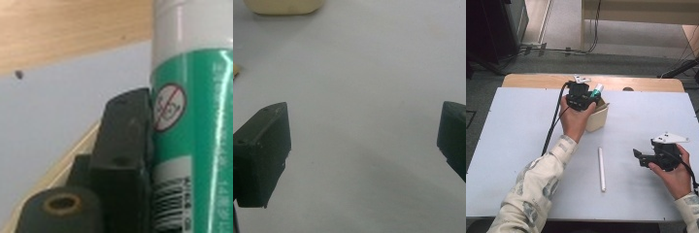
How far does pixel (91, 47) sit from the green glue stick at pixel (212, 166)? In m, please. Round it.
0.25 m

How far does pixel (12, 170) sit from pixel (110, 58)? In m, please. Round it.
0.10 m

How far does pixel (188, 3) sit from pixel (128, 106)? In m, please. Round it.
0.03 m

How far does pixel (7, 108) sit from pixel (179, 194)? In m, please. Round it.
0.19 m

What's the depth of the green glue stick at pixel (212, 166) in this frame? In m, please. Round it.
0.09 m

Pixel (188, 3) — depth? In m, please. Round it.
0.11 m

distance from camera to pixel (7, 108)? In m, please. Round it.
0.26 m

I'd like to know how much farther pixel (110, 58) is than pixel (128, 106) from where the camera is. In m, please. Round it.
0.20 m

